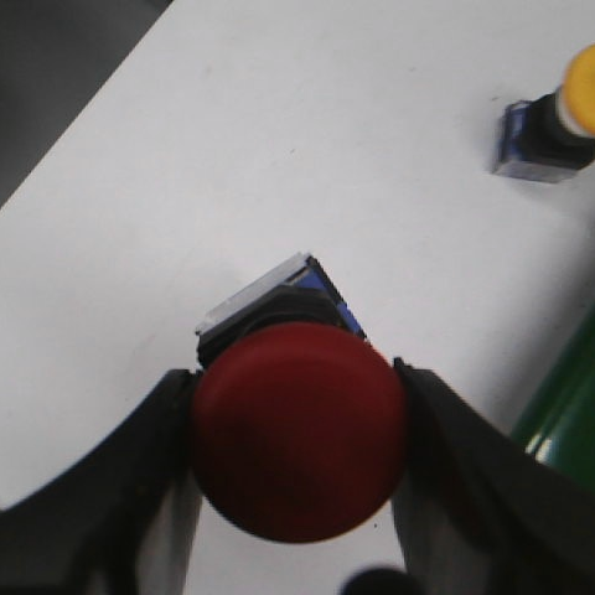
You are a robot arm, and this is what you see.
Estimate the red button seen at x=300, y=448's real width, not how big it looks in the image.
A. 0.073 m B. 0.317 m C. 0.035 m D. 0.152 m
Answer: C
which one is more distant the yellow button seen at x=591, y=107 or the red button seen at x=300, y=448
A. the red button B. the yellow button
Answer: B
